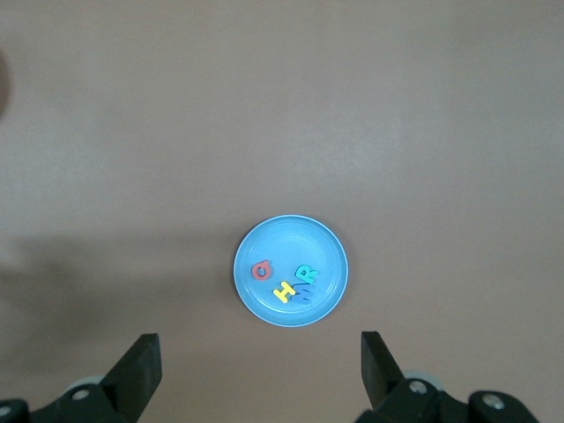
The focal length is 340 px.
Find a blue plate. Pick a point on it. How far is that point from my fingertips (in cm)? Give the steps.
Where the fingertips would meet: at (261, 337), depth ≈ 16.4 cm
Blue plate: at (291, 269), depth ≈ 60.7 cm
Forward = object depth - fingertip depth = 60.7 - 16.4 = 44.3 cm
Right of the fingertips ≈ 2.4 cm
Down from the fingertips ≈ 4.0 cm
Total distance = √(forward² + right² + down²) = √(44.3² + 2.4² + 4.0²) = 44.5 cm
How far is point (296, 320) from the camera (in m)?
0.60
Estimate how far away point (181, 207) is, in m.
0.60
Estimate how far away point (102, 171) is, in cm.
60.2
